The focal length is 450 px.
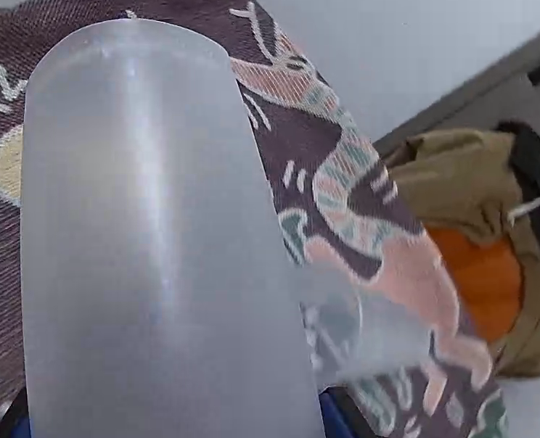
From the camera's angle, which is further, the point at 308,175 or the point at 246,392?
the point at 308,175

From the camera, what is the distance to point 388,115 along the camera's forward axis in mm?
1682

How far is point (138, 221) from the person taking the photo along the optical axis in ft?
0.296

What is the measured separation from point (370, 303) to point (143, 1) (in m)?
0.322

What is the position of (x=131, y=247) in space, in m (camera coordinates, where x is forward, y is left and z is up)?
(0.087, 0.028, -0.006)

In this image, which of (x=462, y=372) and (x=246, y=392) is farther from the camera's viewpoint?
(x=462, y=372)

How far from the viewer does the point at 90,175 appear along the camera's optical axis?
0.314 feet

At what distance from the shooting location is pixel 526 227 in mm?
911

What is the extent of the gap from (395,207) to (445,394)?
0.700 ft

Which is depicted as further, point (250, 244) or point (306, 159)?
point (306, 159)

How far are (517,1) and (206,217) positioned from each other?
1.623m

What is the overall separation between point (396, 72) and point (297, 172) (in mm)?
1353

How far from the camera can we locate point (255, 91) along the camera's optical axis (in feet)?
1.440

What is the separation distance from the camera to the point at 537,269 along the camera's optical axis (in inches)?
35.72

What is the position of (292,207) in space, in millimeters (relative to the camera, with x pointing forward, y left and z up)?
(396, -20, 10)

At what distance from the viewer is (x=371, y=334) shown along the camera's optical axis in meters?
0.277

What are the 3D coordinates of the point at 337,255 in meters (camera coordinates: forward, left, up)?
(0.411, -0.063, -0.033)

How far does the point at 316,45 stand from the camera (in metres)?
1.698

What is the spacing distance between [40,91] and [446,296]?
447mm

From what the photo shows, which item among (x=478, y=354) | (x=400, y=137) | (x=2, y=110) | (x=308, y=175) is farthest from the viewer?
(x=400, y=137)

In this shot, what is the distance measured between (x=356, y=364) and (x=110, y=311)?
224mm

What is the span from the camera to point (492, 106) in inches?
56.92

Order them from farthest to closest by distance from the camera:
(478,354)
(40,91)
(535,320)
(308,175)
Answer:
(535,320) > (478,354) > (308,175) > (40,91)
